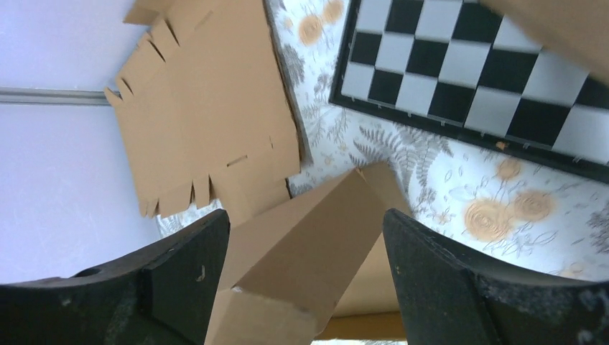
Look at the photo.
Does reaching the black-and-white checkered board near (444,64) mean moving the hand left or right? right
Would moving the gripper 10 cm in its pointing direction leave it still before the black-and-white checkered board? (yes/no) yes
